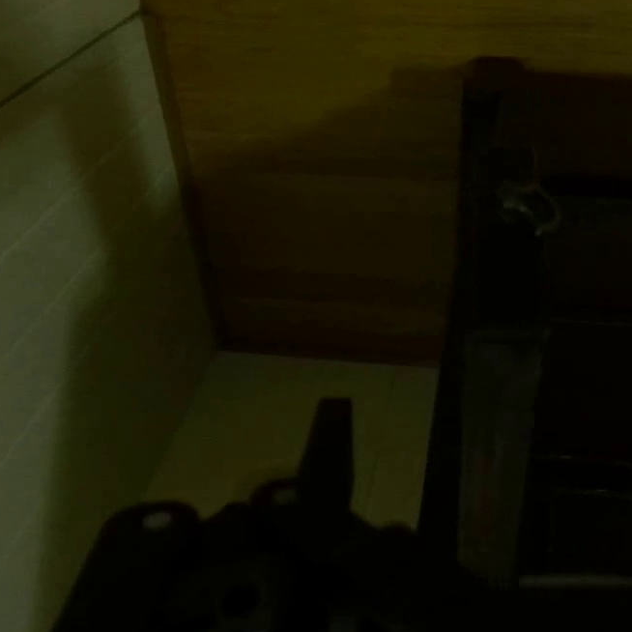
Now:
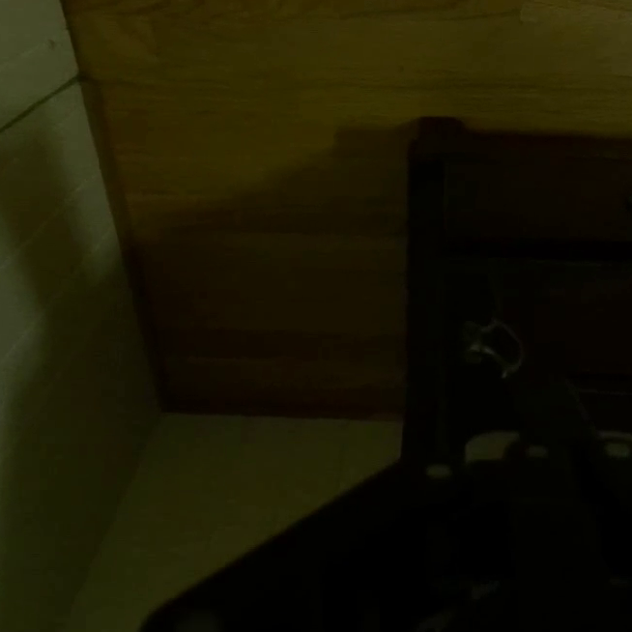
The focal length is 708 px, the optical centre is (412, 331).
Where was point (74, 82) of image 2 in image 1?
[137, 16]
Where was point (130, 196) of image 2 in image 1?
[190, 132]
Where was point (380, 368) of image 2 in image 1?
[428, 314]
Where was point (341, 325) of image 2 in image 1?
[391, 268]
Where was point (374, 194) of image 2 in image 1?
[429, 136]
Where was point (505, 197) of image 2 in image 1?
[561, 134]
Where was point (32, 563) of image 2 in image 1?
[91, 480]
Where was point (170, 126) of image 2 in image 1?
[230, 61]
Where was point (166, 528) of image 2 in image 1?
[217, 456]
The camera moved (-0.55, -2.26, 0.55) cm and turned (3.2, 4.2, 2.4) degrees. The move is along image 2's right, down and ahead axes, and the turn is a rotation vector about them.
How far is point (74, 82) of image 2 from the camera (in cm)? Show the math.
Same point in image 1: (137, 16)
Lens distortion: small
With the camera's turn undone = (137, 16) rotated by (-3.2, -4.2, -2.4) degrees = (70, 66)
Disparity in y = 66 - 82 = -16 px
Pixels from centre = 66 - 331 = -265 px
Depth = (focal length * move down - pixels from centre * move ahead) / disparity = (708 * (-2.26) - (-265) * 0.55) / (-16) = (-1600.08 - (-145.75)) / (-16) = -1454.33 / (-16) = 90.9 cm
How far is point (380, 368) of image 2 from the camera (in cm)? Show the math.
Same point in image 1: (428, 314)
Lens distortion: small
With the camera's turn undone = (428, 314) rotated by (-3.2, -4.2, -2.4) degrees = (376, 354)
Disparity in y = 354 - 368 = -14 px
Pixels from centre = 354 - 331 = 23 px
Depth = (focal length * move down - pixels from centre * move ahead) / disparity = (708 * (-2.26) - 23 * 0.55) / (-14) = (-1600.08 - 12.65) / (-14) = -1612.73 / (-14) = 115.2 cm
